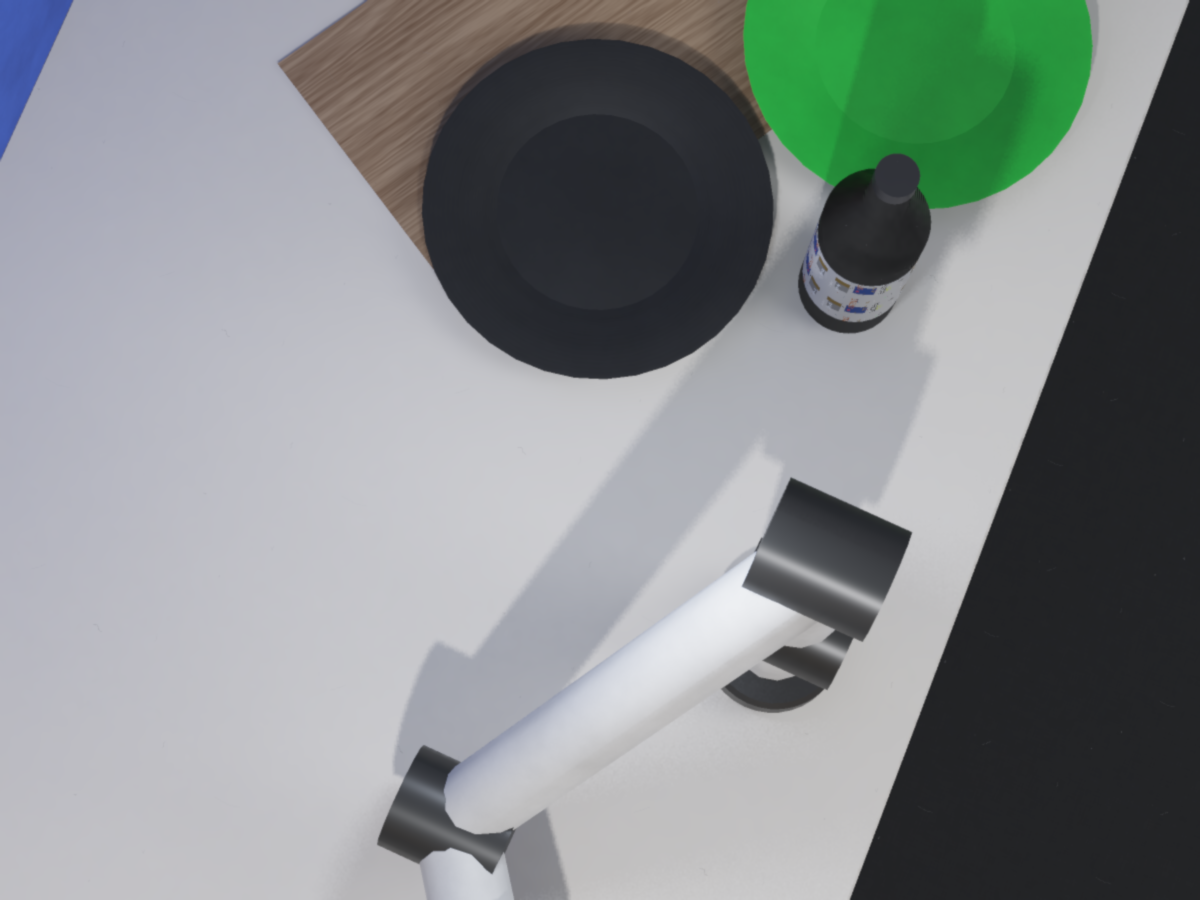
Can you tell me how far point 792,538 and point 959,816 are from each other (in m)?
1.315

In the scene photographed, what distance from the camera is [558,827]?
83.90 inches

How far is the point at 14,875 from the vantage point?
2.115m

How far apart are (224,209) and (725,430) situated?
1.360 ft

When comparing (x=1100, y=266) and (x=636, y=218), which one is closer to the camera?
(x=636, y=218)

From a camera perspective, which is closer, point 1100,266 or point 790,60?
point 790,60

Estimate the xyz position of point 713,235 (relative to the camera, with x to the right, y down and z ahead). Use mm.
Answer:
(86, -162, 2205)

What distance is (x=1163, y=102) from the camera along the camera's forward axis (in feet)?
10.454

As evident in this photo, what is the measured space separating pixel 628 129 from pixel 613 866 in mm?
556

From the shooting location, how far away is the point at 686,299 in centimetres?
219.3

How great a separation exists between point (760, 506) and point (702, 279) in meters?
0.177

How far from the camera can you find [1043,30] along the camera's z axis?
2.239 meters

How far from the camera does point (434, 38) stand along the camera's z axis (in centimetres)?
223.6

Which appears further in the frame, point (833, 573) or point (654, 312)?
point (654, 312)

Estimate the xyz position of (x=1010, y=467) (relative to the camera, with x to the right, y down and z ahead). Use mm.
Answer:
(308, 13, 2189)

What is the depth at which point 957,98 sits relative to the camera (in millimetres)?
2234

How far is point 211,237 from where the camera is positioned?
7.237 ft
